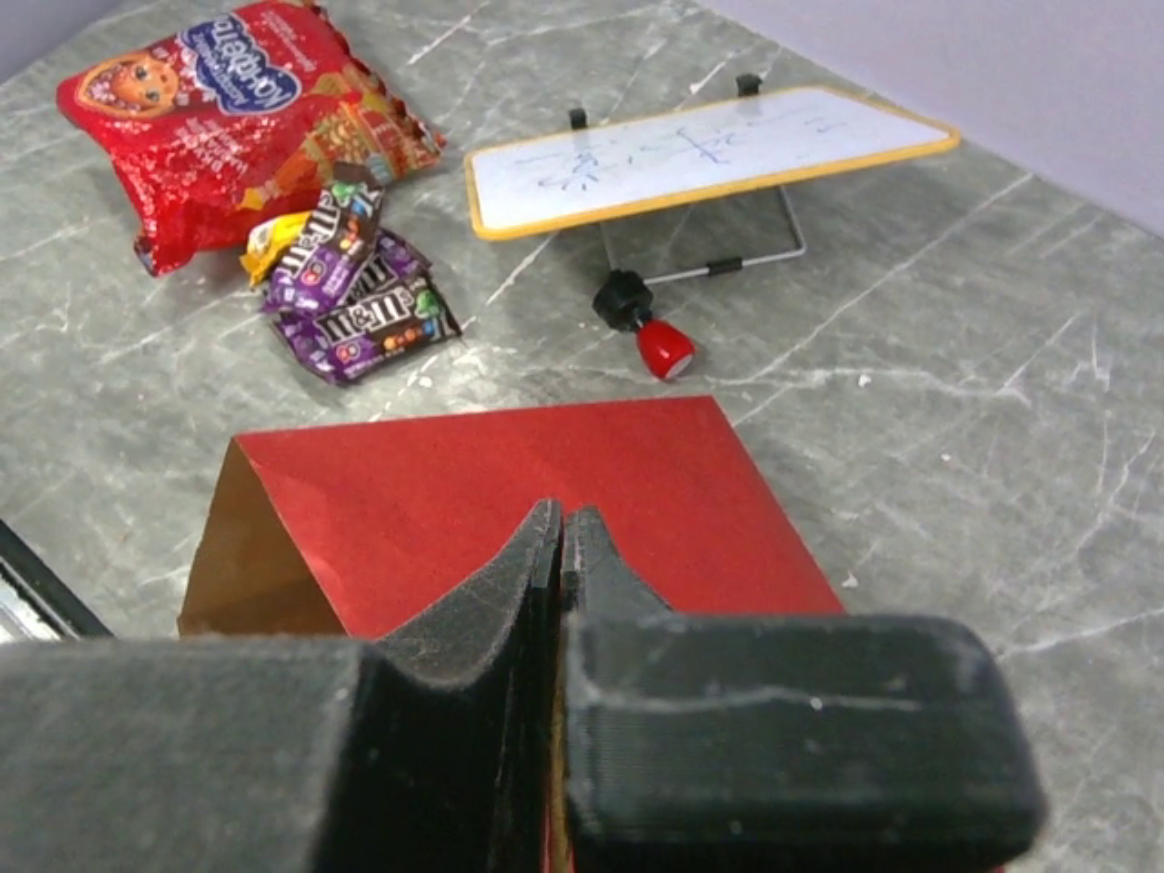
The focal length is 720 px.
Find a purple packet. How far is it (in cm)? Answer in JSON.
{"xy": [313, 277], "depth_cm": 49.8}
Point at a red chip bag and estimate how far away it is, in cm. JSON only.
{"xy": [224, 122], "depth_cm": 52.3}
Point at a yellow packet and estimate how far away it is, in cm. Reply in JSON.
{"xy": [273, 237], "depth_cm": 51.7}
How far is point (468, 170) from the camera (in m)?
0.524
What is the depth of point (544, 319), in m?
0.536
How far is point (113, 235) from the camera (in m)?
0.572
